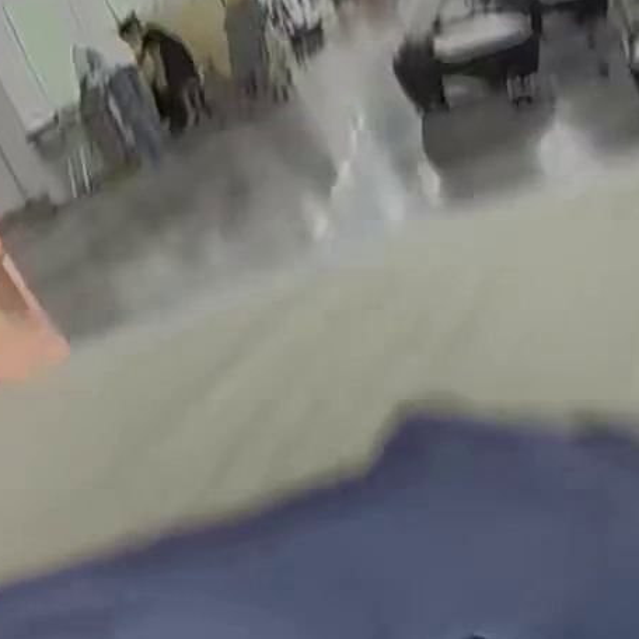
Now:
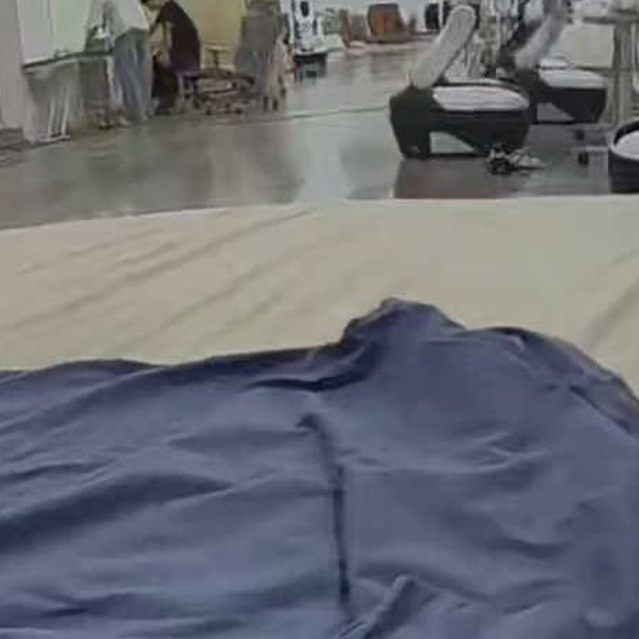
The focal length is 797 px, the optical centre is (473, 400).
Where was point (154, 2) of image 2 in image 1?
[134, 33]
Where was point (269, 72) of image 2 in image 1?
[269, 62]
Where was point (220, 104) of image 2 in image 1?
[231, 109]
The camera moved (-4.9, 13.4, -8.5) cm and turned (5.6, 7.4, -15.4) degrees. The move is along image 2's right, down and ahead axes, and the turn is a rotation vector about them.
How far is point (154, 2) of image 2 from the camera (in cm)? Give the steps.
In image 1: (134, 33)
Lens distortion: too large to triangulate
Depth by eye ≈ 673.0 cm
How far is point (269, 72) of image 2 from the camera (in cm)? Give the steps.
In image 1: (269, 62)
Lens distortion: too large to triangulate
Depth by eye ≈ 682.6 cm
